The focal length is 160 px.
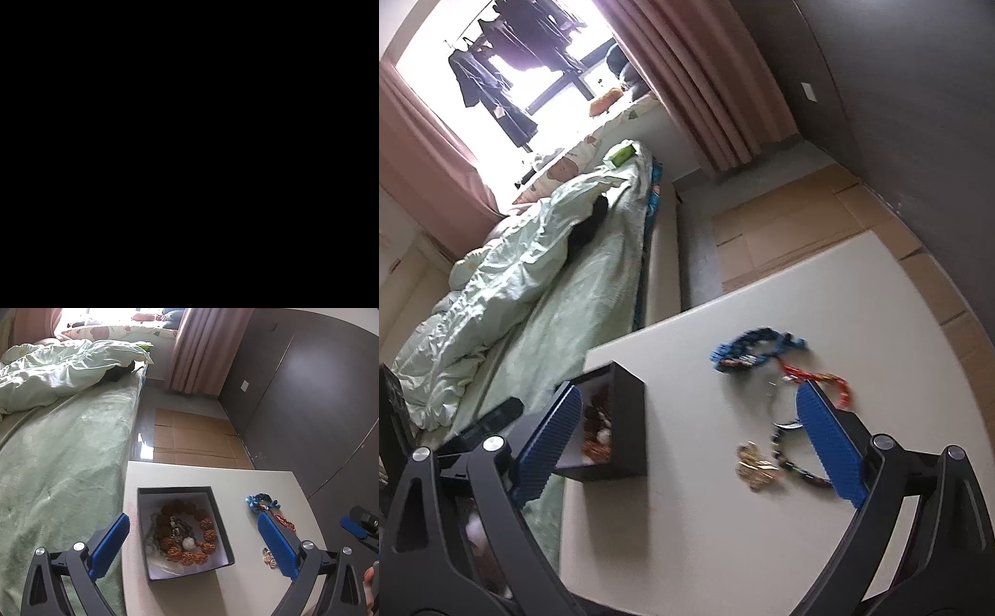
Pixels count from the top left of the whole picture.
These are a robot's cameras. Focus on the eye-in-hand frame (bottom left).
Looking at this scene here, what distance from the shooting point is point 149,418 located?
3.870 feet

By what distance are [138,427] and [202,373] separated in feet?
2.831

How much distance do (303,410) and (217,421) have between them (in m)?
0.808

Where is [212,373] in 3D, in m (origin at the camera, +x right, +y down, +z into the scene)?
(0.225, -0.888, 1.436)

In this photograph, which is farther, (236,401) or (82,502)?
(236,401)

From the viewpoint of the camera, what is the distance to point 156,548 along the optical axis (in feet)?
0.643

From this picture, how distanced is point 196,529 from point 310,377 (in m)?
0.949

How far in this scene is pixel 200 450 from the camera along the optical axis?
1.070 metres

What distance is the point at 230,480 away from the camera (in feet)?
1.105

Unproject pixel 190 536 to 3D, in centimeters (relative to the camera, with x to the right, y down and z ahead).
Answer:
(0.2, 10.4, 20.8)

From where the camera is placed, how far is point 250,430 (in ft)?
3.830

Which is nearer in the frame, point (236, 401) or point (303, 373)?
point (303, 373)

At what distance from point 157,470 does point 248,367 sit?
4.388 feet

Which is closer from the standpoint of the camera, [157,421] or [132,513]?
[132,513]

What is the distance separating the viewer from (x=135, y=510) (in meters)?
0.235

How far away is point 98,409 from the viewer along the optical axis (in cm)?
39.2

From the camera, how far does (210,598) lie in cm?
16.7
